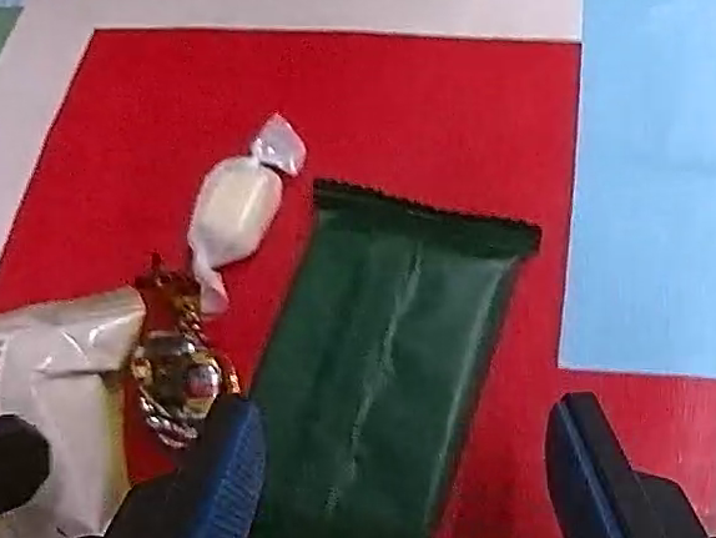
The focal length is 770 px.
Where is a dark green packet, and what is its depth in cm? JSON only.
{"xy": [382, 345], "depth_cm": 15.7}
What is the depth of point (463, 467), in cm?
15.2
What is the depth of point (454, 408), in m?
0.150
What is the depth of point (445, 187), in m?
0.184
